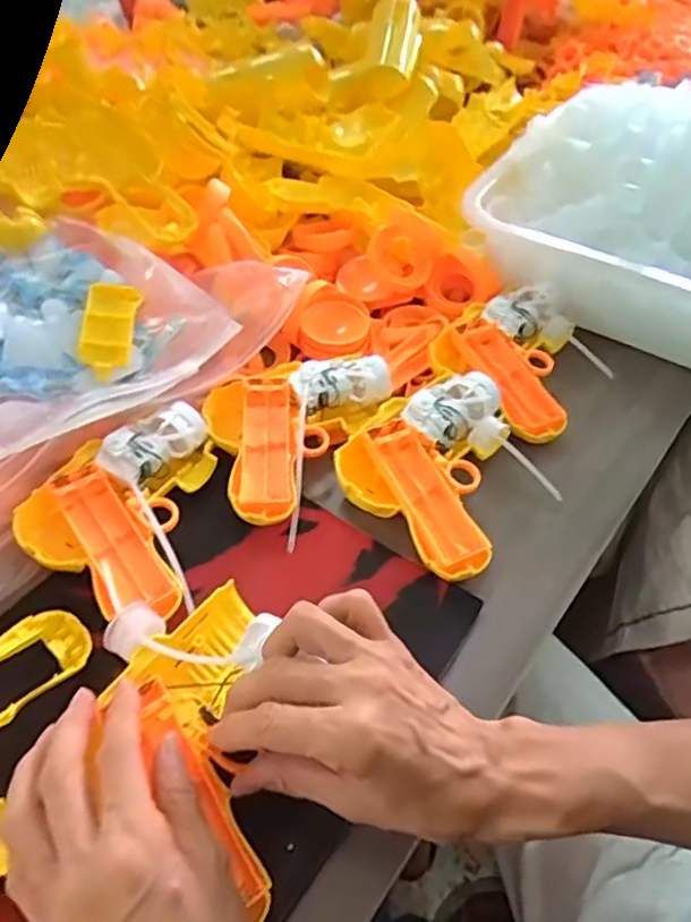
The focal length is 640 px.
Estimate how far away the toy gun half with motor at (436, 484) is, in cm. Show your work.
Edges: (344, 496), (498, 391)
Physical span ≈ 13.0 cm
Span in pixels = √((498 − 344)² + (496 − 391)²) = 186 px
Distance = focal length × physical span ÷ span in pixels = 640 × 13.0 ÷ 186 = 44.7 cm
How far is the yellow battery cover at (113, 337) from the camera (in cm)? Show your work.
Edges: (117, 283), (98, 379)
Physical span ≈ 6.9 cm
Span in pixels = √((117 − 98)² + (379 − 283)²) = 98 px
Distance = focal length × physical span ÷ span in pixels = 640 × 6.9 ÷ 98 = 45.1 cm
